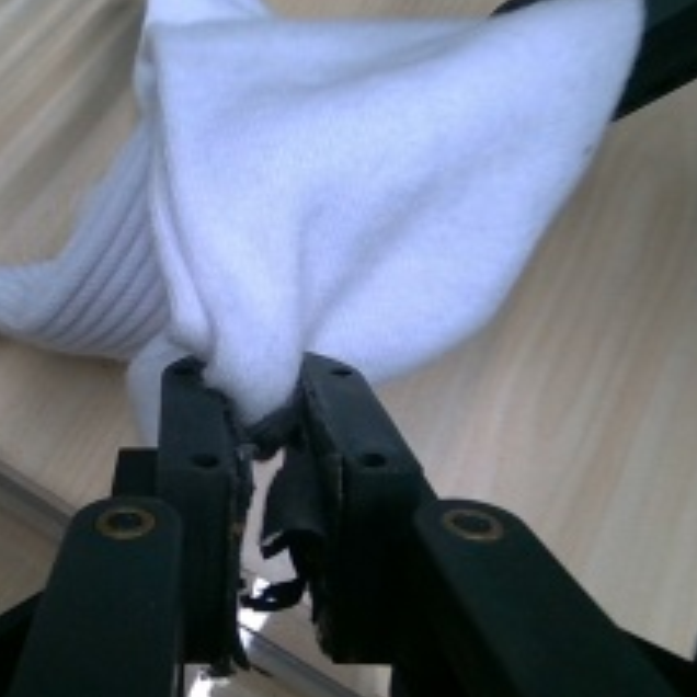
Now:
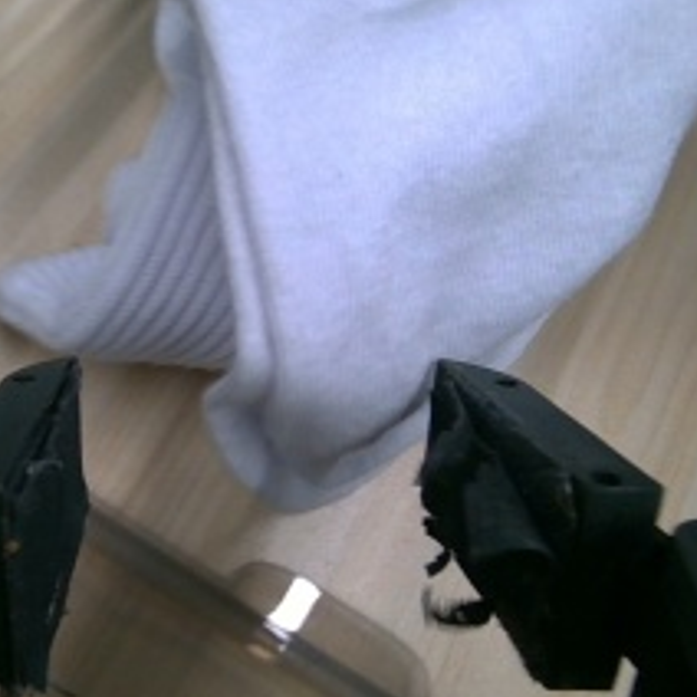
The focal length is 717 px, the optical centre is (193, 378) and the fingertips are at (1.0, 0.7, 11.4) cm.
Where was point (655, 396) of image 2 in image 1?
[586, 402]
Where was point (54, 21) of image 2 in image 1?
[24, 43]
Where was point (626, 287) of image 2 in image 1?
[560, 301]
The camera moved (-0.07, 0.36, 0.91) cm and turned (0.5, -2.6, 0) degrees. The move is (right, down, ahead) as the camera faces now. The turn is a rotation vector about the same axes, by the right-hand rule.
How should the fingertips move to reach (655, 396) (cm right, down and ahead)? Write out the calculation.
In image 1: (586, 402)
Lens distortion: small, but the point shifts too little to triangulate reliably
Estimated depth ~ 17.1 cm
Right of the camera = (x - centre x) * depth / focal length = (655 - 193) * 17.1 / 717 = 11.0 cm
Down from the camera = (y - centre y) * depth / focal length = (396 - 378) * 17.1 / 717 = 0.4 cm
From the fingertips = (right, down, depth) - fingertips = (11.0, 0.4, 17.1) - (1.0, 0.7, 11.4) = (10.0, -0.3, 5.7) cm
Is that point where the fingertips would close? no
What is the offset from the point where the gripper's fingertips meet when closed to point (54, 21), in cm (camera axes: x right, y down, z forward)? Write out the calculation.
In image 1: (24, 43)
Lens distortion: small
With the camera's turn undone = (24, 43) rotated by (-0.5, 2.6, 0) degrees = (59, 54)
Shift in y = 54 - 21 = 33 px
Pixels from centre = 54 - 378 = -324 px
Depth = (focal length * move down - pixels from centre * move ahead) / shift = (717 * 0.36 - (-324) * 0.91) / 33 = (258.12 - (-294.84)) / 33 = 552.96 / 33 = 16.8 cm
Right of the camera = (x - centre x) * depth / focal length = (54 - 193) * 16.8 / 717 = -3.3 cm
Down from the camera = (y - centre y) * depth / focal length = (21 - 378) * 16.8 / 717 = -8.4 cm
From the fingertips = (right, down, depth) - fingertips = (-3.3, -8.4, 16.8) - (1.0, 0.7, 11.4) = (-4.3, -9.1, 5.4) cm
Is that point where the fingertips would close? no
